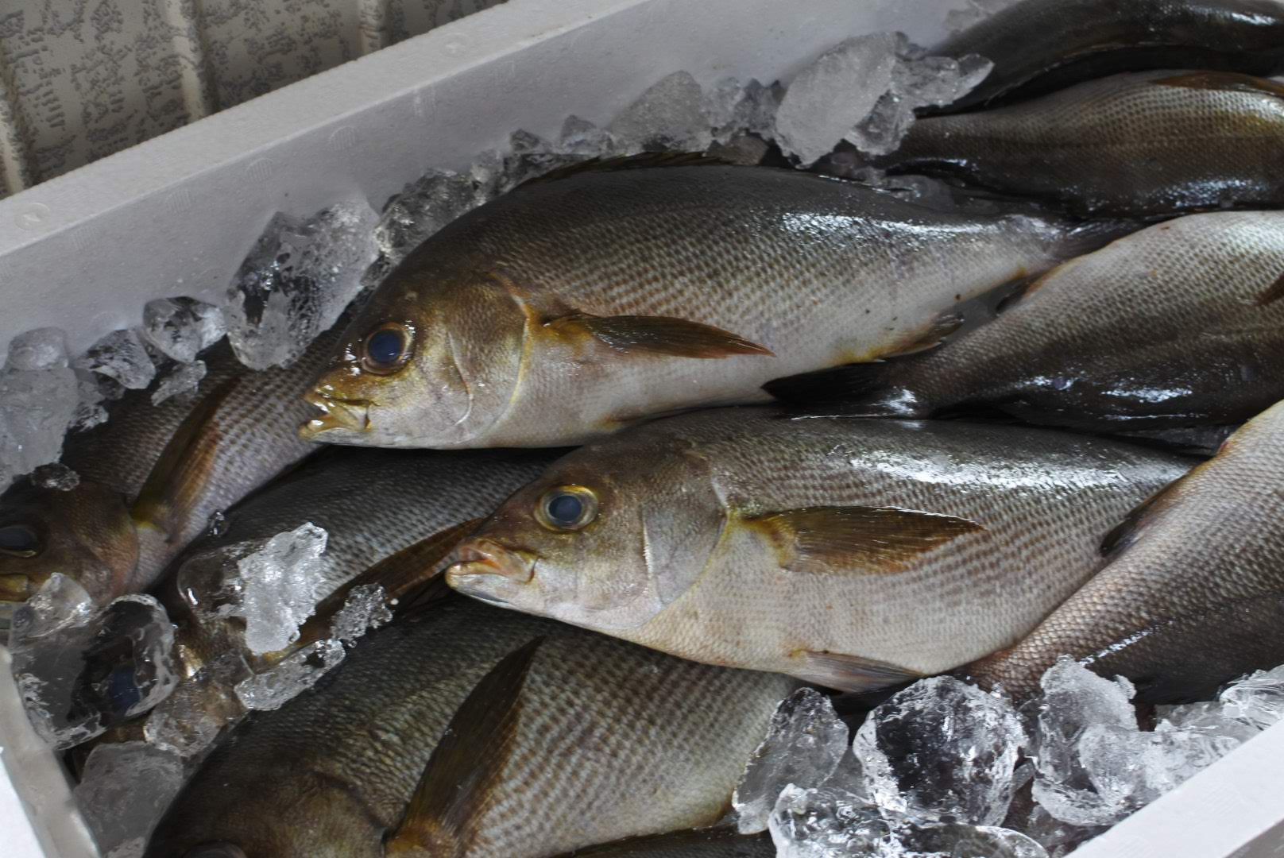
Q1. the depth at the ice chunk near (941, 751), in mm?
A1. 589 mm

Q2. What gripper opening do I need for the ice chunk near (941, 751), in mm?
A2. 55 mm

